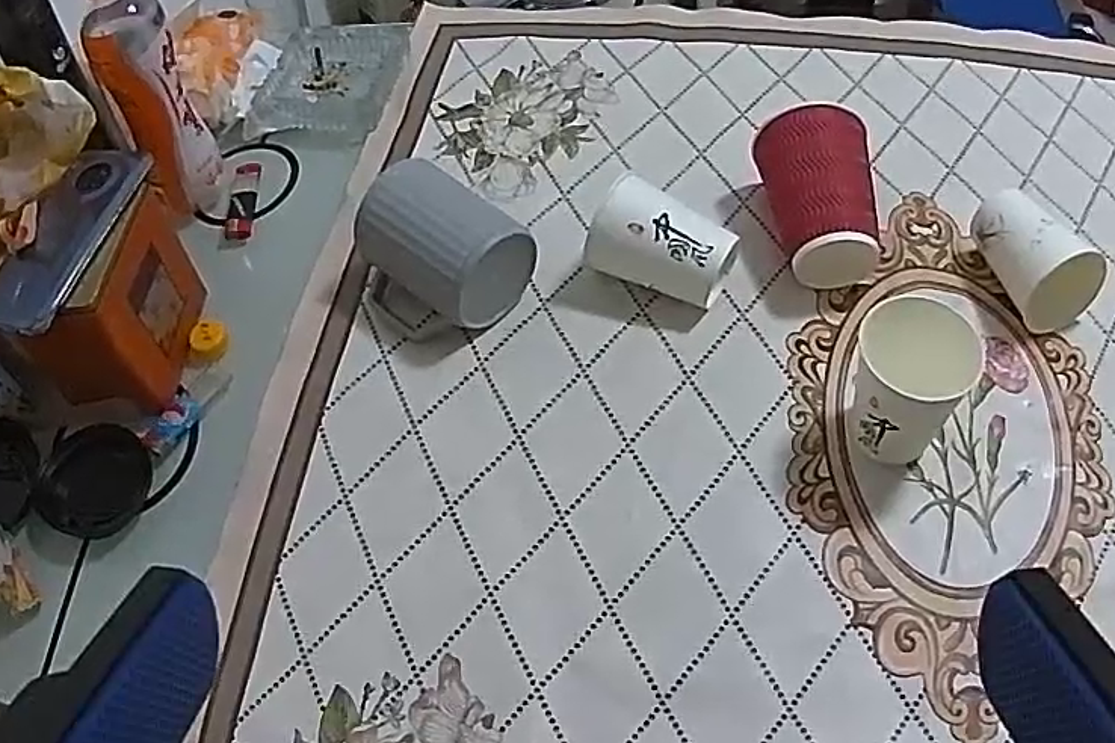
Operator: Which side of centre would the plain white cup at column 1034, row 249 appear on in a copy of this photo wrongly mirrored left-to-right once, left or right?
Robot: Left
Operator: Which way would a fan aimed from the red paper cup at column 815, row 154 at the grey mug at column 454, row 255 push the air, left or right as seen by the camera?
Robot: Left
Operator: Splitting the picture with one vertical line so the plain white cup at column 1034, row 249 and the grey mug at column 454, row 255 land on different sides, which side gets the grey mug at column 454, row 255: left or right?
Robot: Left
